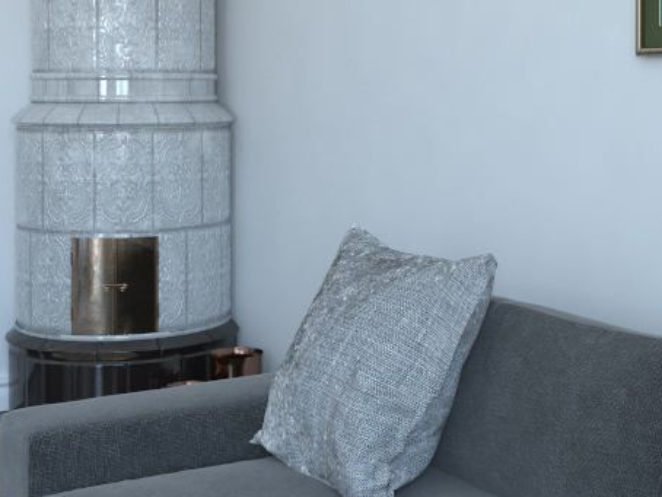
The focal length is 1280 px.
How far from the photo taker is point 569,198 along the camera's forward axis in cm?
290

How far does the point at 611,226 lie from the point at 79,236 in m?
1.99

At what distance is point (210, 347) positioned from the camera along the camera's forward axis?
4.37 metres

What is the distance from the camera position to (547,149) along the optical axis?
117 inches

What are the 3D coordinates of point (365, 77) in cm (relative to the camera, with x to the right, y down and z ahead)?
(10, -49, 369)

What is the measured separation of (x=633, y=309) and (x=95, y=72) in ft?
6.97

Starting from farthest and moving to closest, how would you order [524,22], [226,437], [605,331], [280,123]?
[280,123], [524,22], [226,437], [605,331]

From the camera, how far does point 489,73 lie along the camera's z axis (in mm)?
3148

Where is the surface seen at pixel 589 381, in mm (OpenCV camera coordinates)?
(457, 235, 2271)

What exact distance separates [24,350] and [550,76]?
2.16 meters

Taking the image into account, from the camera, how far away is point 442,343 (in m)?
2.44

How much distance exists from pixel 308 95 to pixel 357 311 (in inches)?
62.7

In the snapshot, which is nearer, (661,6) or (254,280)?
(661,6)

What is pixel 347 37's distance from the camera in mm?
3765

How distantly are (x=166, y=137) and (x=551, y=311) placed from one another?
2.02 m

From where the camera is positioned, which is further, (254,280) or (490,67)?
(254,280)

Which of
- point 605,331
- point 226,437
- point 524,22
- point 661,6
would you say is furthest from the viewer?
point 524,22

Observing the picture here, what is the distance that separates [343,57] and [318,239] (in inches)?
22.8

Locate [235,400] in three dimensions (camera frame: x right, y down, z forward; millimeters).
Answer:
(-198, 317, 2823)

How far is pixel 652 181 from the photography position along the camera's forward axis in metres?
2.65

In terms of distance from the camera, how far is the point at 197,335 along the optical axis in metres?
4.34

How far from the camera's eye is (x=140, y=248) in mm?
4212

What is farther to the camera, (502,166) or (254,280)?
(254,280)
